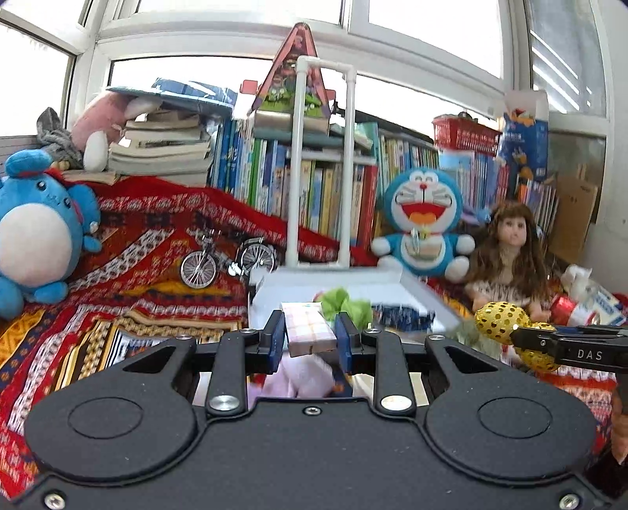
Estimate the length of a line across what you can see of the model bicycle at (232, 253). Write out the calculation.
Physical size ≈ 17.0 cm
Endpoints: (181, 264), (270, 245)
Apparent size = √((270 − 181)² + (264 − 245)²) = 91 px
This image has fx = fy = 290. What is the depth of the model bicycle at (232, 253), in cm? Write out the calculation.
Distance from the camera = focal length × physical size / apparent size = 290 × 17.0 / 91 = 54.2 cm
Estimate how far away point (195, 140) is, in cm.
48.5
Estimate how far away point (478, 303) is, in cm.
45.9
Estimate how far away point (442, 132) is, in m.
0.764
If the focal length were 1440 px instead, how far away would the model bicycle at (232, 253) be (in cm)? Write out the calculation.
Distance from the camera = focal length × physical size / apparent size = 1440 × 17.0 / 91 = 269.0 cm
